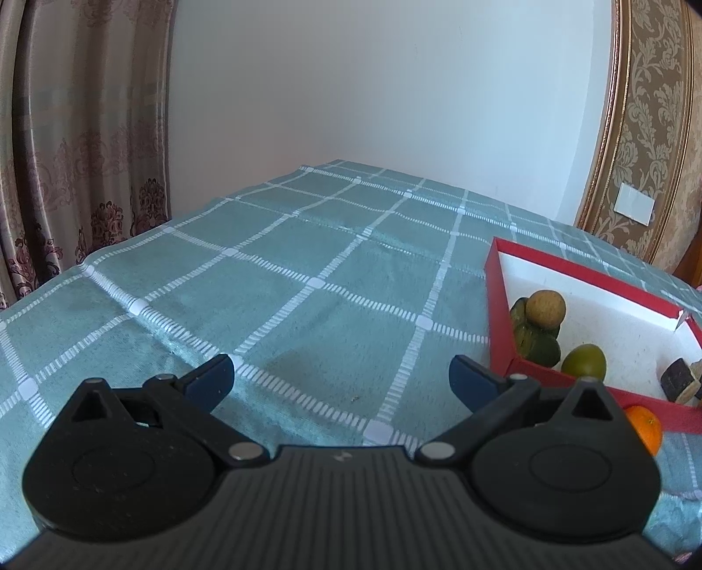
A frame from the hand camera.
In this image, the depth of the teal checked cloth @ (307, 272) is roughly 0.273 m.
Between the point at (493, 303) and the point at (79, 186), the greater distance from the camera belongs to the point at (79, 186).
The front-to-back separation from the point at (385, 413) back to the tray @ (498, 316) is 0.049 m.
